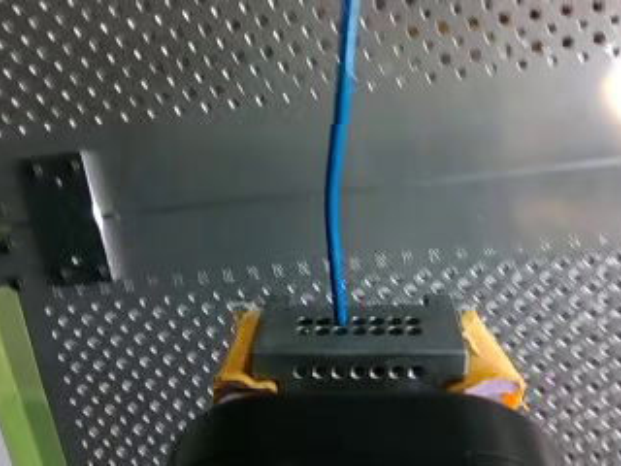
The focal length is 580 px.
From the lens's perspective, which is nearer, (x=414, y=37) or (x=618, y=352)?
(x=414, y=37)

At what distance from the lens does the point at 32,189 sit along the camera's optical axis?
1.502 feet

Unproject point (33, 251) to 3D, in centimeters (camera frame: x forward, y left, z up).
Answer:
(47.5, 21.6, -1.5)

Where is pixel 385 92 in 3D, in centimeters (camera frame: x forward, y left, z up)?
(40.6, -5.2, 9.8)

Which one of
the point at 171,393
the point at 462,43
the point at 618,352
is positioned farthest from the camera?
the point at 171,393

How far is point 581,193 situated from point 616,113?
57 mm

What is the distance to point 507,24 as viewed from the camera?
383 millimetres

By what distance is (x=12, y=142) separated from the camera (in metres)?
0.46

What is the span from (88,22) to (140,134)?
0.08 metres

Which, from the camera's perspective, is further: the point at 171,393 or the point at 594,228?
the point at 171,393

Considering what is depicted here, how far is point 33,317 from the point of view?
1.607 ft

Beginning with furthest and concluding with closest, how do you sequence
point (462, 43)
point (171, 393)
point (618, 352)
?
point (171, 393)
point (618, 352)
point (462, 43)

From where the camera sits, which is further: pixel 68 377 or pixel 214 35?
pixel 68 377

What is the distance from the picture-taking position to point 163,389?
489 millimetres

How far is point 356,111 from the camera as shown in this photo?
0.41 m

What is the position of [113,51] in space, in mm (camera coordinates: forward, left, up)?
(426, 138, 127)

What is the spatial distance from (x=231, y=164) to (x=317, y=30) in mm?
112

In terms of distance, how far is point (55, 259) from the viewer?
0.47 metres

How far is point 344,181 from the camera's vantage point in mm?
425

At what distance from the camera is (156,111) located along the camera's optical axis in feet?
1.42

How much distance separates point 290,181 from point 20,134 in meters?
0.20

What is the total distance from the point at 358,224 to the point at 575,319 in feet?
0.58

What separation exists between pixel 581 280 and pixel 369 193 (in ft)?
0.55
